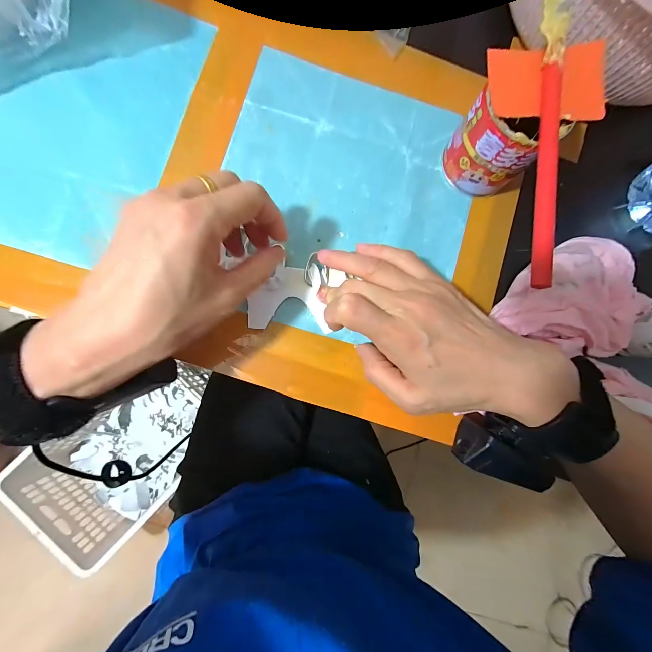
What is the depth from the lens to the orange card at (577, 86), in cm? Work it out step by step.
Edge pixels: (487, 81), (604, 81)
True size across the view ≈ 7.9 cm
Apparent size = 604 − 487 = 117 px
Focal length ≈ 290 px
Depth = focal length × true size ÷ apparent size = 290 × 7.9 ÷ 117 = 19.6 cm
